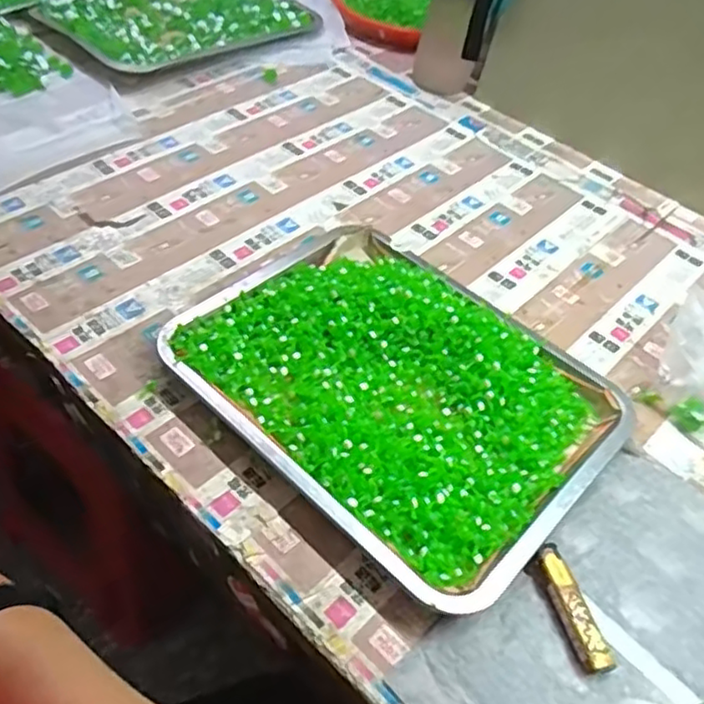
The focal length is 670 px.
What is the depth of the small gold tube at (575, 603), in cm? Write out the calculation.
Edges: (541, 549), (603, 674)
Physical span ≈ 8.7 cm
Span in the image = sqrt((603 - 541)^2 + (674 - 549)^2) = 140 px
Depth = focal length * physical span / span in the image = 670 * 8.7 / 140 = 41.6 cm
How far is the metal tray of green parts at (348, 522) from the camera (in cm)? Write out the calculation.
Edges: (177, 313), (504, 594)
Physical span ≈ 33.6 cm
Span in the image = sqrt((504 - 177)^2 + (594 - 313)^2) = 431 px
Depth = focal length * physical span / span in the image = 670 * 33.6 / 431 = 52.2 cm
